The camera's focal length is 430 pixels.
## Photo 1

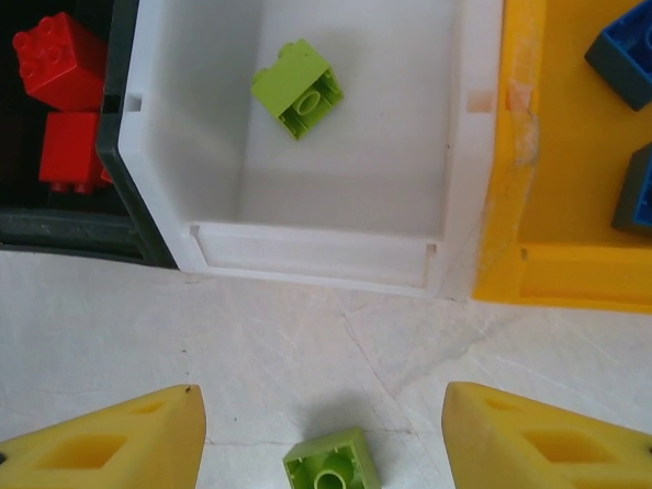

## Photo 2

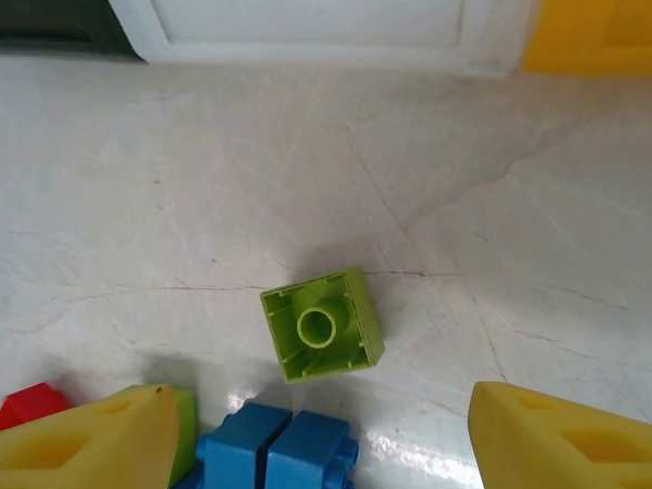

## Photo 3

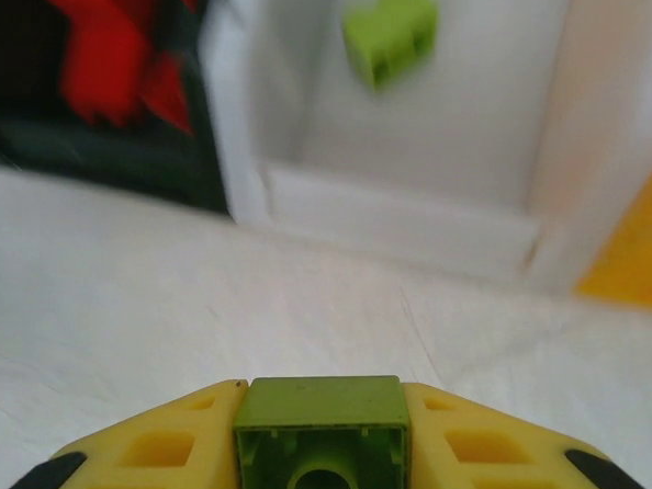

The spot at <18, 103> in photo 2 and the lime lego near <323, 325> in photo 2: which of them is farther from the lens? spot at <18, 103> in photo 2
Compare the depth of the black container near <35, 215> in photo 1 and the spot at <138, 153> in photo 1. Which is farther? black container near <35, 215> in photo 1
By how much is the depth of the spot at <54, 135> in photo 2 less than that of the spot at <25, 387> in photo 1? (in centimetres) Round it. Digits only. 4
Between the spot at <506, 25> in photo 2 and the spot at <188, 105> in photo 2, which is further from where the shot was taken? spot at <188, 105> in photo 2
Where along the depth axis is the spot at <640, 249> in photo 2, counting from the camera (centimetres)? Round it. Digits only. 13
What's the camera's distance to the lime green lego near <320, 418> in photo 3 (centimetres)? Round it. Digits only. 7
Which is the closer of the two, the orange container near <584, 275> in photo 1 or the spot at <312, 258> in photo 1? orange container near <584, 275> in photo 1
